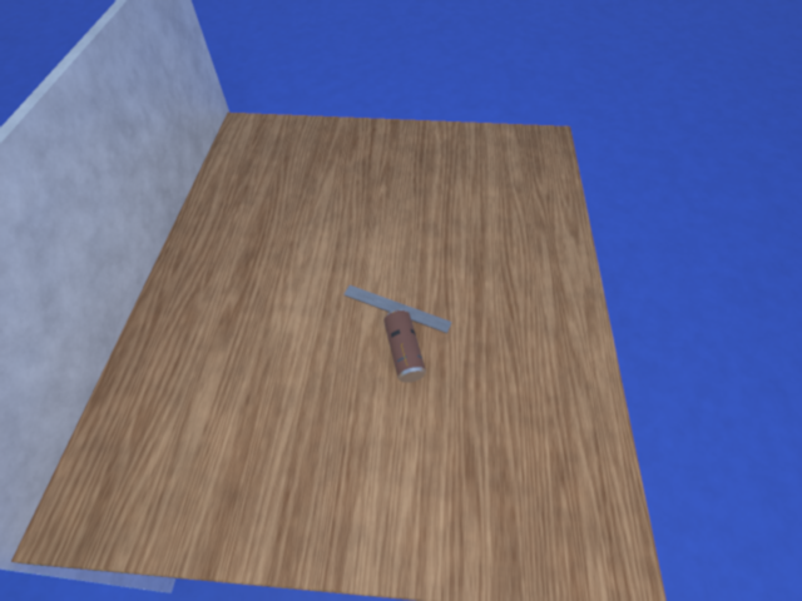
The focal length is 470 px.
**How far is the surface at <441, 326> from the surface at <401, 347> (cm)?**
11.8

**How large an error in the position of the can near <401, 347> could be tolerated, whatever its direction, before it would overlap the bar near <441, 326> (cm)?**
1.0

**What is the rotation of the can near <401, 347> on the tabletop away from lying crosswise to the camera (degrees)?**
77

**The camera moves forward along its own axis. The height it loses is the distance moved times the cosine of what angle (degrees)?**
35

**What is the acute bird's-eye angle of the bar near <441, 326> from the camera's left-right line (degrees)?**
24

